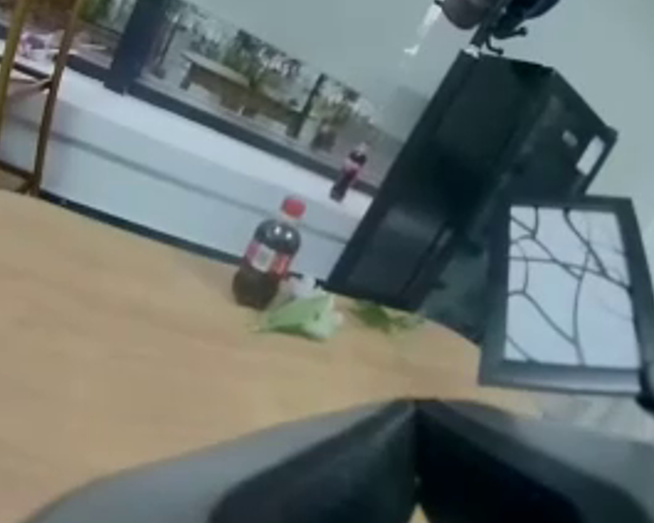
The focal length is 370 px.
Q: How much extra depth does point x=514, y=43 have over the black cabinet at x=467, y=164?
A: Approximately 28.4 cm
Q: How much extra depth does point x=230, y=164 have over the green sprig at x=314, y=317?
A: Approximately 57.5 cm
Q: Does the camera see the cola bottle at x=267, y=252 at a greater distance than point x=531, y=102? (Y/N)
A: N
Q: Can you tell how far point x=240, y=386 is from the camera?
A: Approximately 38.6 cm
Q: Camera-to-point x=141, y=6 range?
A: Approximately 94.8 cm
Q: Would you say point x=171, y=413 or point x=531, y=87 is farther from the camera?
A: Point x=531, y=87
